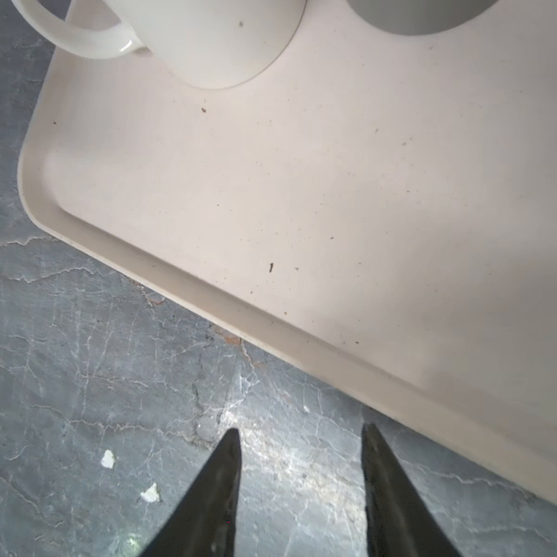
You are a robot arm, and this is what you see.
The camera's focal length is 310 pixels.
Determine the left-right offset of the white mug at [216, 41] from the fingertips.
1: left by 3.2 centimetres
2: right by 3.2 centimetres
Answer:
1
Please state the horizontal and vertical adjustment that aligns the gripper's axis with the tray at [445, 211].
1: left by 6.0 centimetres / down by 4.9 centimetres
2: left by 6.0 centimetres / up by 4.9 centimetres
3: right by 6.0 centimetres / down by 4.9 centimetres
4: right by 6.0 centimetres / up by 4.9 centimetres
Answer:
4
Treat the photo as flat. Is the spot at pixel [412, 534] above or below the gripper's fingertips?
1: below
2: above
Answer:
1
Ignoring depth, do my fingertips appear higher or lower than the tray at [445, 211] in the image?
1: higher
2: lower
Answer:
2
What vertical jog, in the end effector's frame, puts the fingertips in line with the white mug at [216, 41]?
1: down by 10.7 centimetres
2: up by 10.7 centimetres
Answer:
2
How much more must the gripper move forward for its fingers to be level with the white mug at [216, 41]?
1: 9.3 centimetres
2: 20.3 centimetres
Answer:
1
